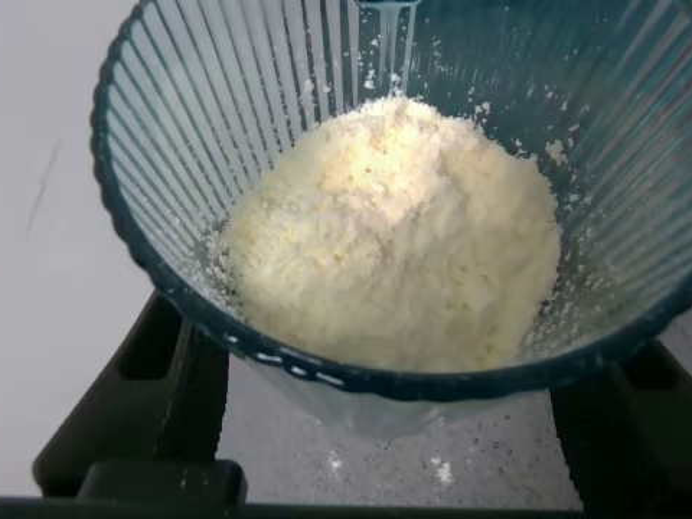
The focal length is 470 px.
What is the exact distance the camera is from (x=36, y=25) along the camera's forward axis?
30.2 cm

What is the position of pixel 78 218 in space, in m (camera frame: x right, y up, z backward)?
(-0.227, 0.035, -0.389)

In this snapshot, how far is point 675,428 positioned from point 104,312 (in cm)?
51.1

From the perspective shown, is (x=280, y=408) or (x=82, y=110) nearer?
(x=82, y=110)

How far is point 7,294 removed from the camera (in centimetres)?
41.7

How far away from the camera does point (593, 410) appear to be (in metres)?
0.086

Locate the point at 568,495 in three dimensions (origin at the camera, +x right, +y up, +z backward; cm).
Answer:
(12.2, -12.9, -25.5)

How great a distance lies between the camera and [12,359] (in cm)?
47.8

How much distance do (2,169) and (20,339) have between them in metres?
0.206

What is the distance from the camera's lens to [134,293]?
1.574 ft

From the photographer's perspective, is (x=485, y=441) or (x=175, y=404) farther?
(x=485, y=441)

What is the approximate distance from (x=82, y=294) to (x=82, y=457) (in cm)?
44.7

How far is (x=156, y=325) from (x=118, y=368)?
1.1 cm

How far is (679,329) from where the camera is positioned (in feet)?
0.743

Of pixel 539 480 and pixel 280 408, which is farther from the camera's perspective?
pixel 280 408

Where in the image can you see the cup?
(421,188)

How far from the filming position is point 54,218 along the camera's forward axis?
38.0 centimetres

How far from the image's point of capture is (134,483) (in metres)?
0.060
